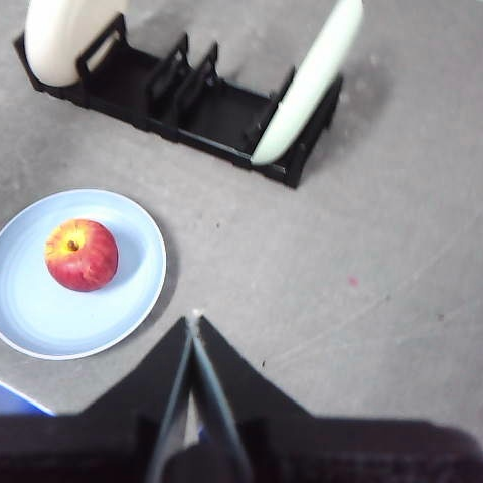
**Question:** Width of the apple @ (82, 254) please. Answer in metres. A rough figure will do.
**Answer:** I'd say 0.07 m.

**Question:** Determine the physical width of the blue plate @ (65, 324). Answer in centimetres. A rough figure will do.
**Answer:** The blue plate @ (65, 324): about 20 cm.

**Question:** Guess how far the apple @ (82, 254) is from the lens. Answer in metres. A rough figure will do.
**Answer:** 0.44 m from the camera.

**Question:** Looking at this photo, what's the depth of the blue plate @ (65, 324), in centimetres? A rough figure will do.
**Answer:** I'd say 47 cm.

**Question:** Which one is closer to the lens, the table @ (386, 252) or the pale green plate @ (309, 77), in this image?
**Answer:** The pale green plate, by the look of it.

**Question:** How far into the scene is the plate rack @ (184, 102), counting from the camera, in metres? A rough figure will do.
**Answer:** Roughly 0.56 m from the viewpoint.

